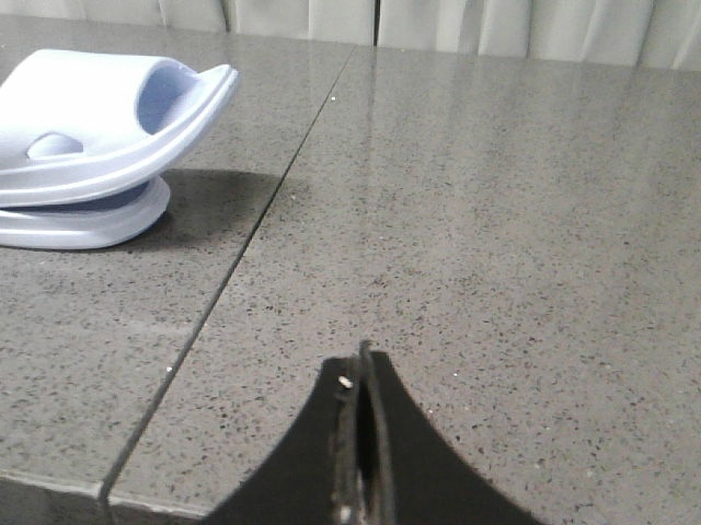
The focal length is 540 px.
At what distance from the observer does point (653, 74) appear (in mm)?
638

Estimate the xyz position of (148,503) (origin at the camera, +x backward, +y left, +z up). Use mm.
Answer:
(-196, 72, -92)

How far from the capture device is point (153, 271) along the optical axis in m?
0.30

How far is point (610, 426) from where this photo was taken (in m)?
0.23

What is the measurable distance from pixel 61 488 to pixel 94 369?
5.8cm

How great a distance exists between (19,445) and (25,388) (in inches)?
1.18

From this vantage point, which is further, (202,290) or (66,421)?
(202,290)

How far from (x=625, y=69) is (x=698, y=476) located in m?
0.57

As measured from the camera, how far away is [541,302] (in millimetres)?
296

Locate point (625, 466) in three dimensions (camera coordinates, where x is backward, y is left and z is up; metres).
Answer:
(-0.215, -0.110, -0.086)

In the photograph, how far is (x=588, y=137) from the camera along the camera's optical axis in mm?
485

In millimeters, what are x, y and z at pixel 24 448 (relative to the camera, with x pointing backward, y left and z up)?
(-212, 126, -78)

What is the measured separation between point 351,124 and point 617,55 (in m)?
0.38

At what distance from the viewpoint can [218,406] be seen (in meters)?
0.23

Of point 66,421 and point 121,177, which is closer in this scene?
point 66,421

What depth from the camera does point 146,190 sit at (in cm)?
32.5

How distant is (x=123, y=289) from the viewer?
29.1 centimetres

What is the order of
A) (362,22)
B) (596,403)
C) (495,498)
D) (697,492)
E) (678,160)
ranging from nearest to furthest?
(495,498)
(697,492)
(596,403)
(678,160)
(362,22)

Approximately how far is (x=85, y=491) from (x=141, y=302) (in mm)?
105

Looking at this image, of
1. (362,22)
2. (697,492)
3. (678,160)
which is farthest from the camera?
(362,22)

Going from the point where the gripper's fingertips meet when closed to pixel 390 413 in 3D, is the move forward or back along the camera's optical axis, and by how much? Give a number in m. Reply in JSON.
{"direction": "back", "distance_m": 0.030}

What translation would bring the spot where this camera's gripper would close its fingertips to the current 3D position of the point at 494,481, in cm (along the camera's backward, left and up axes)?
(-9.1, -5.3, -5.7)

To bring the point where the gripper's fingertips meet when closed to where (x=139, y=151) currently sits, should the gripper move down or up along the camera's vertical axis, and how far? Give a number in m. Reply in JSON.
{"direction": "up", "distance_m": 0.083}

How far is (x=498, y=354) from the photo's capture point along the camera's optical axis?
0.26 metres

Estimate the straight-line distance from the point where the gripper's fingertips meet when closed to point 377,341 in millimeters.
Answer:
151

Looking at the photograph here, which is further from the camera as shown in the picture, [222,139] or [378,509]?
[222,139]

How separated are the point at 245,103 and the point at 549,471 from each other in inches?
16.63
